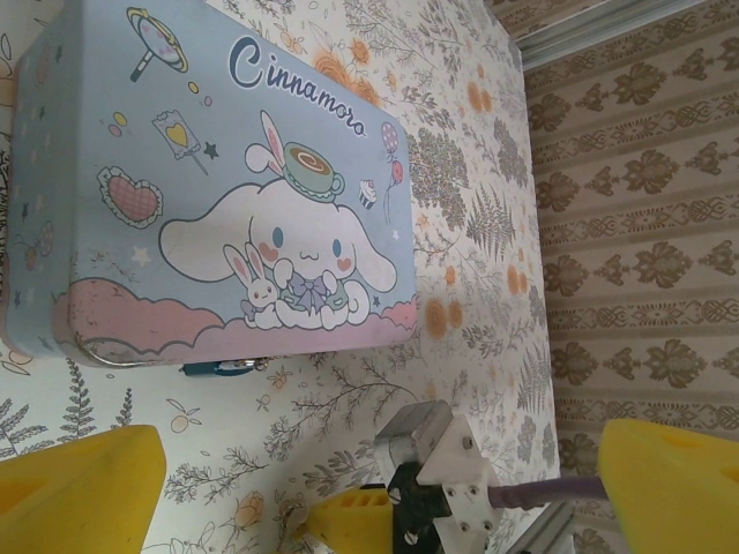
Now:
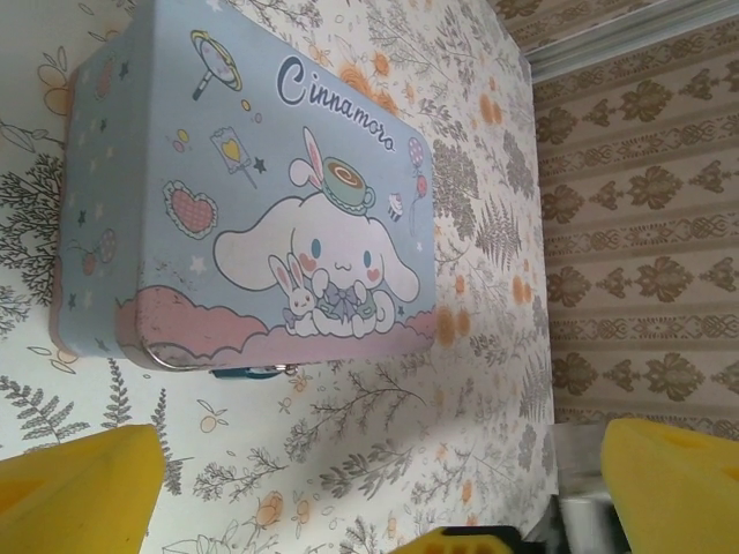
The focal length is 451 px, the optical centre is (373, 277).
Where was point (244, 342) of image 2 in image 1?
[196, 336]
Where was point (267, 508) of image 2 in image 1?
[246, 509]
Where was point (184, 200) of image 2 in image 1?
[123, 187]
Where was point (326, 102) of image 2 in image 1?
[286, 84]
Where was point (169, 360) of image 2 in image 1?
[108, 356]
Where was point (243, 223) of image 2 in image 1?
[192, 211]
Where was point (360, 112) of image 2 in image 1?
[326, 95]
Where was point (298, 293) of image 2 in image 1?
[258, 284]
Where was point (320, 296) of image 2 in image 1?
[283, 286]
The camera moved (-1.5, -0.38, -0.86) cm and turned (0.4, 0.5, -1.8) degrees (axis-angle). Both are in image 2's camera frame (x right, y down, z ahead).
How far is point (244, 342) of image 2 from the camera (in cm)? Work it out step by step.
Same point in image 1: (196, 336)
Lens distortion: small
With the camera's turn undone = (196, 336) rotated by (-0.4, -0.5, 1.8) degrees = (189, 334)
Shift in x = 189 - 244 = -55 px
Pixels from centre = 189 - 373 = -184 px
Depth = (focal length * move right - pixels from centre * move ahead) / shift = (451 * (-1.5) - (-184) * (-0.86)) / (-55) = (-676.5 - 158.24) / (-55) = -834.74 / (-55) = 15.2 cm
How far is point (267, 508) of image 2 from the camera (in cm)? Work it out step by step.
Same point in image 1: (246, 509)
Lens distortion: small
With the camera's turn undone = (246, 509) rotated by (-0.4, -0.5, 1.8) degrees = (234, 509)
Shift in x = 234 - 267 = -33 px
Pixels from centre = 234 - 373 = -139 px
Depth = (focal length * move right - pixels from centre * move ahead) / shift = (451 * (-1.5) - (-139) * (-0.86)) / (-33) = (-676.5 - 119.54) / (-33) = -796.04 / (-33) = 24.1 cm
